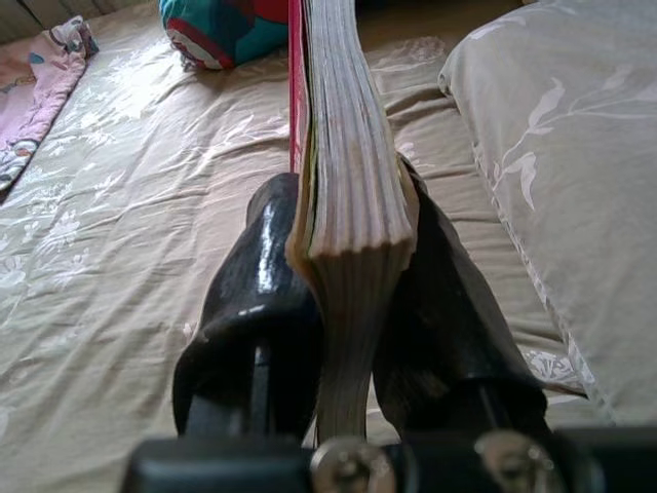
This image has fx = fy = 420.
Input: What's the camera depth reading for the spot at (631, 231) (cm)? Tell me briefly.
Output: Looks like 30 centimetres.
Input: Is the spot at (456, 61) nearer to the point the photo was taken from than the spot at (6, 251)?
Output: Yes.
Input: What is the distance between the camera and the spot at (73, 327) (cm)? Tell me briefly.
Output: Maybe 53 centimetres.
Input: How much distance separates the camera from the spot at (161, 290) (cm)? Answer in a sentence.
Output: Its depth is about 53 centimetres.
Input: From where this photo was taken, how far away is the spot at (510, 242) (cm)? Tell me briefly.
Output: Somewhere near 44 centimetres.
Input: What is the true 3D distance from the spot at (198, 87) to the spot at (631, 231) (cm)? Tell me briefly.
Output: approx 80 centimetres
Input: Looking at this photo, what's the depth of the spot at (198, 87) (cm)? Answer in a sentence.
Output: Its depth is about 84 centimetres.
